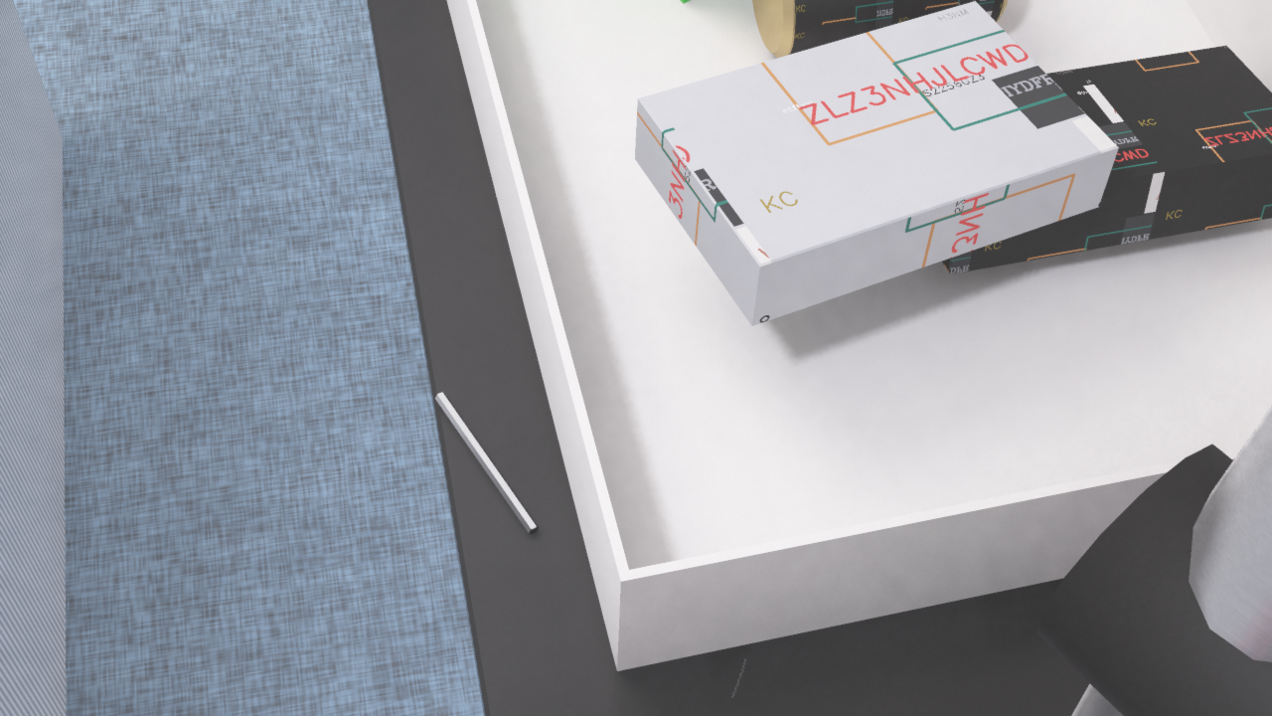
The camera is separated from the box located at (x=869, y=158) by 70.6 cm.
The camera depth at point (x=642, y=400) is 74.4 cm.
The additional distance from the camera to point (x=1084, y=394), beyond point (x=1116, y=528), is 29.9 cm.
Point (x=1089, y=391) appears at a camera distance of 75.4 cm.
